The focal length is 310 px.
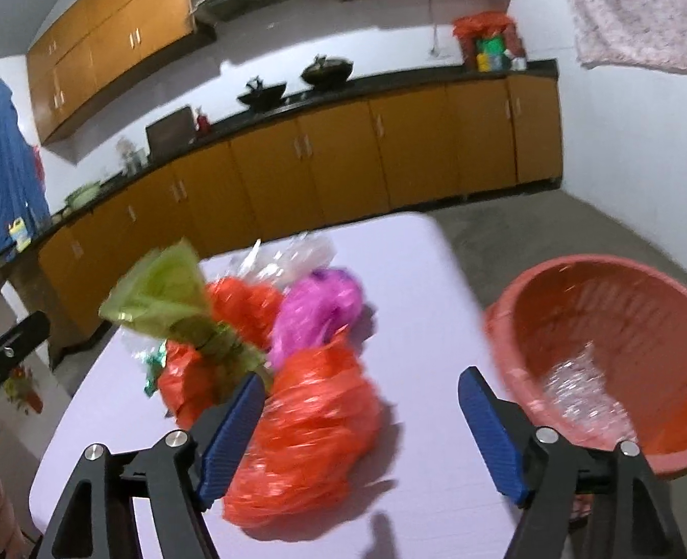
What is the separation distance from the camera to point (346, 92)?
1.370 metres

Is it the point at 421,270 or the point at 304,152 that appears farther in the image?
the point at 304,152

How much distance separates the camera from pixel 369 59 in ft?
5.554

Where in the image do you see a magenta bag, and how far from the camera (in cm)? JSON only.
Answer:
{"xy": [316, 311], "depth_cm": 25.6}

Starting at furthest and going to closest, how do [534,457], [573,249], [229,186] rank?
[229,186]
[573,249]
[534,457]

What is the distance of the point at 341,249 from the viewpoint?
46.5cm

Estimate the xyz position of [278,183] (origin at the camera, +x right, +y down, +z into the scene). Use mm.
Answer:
(-347, -512, 1605)

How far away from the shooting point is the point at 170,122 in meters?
1.779

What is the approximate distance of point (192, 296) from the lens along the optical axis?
0.661ft

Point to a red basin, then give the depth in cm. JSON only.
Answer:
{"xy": [618, 363], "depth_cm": 28.2}

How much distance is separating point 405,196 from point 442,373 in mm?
1552

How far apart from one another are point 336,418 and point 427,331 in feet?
0.472

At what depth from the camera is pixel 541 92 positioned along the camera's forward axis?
1294mm

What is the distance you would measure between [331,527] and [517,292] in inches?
10.35

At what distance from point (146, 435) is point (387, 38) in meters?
2.266

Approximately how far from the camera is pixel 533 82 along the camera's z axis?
1271mm

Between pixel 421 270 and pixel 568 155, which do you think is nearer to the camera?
pixel 421 270

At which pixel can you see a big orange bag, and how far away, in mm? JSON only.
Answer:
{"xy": [307, 444], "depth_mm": 155}

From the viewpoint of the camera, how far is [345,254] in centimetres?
44.7

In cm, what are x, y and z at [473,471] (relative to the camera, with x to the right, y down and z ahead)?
(8.0, 12.0, 15.8)
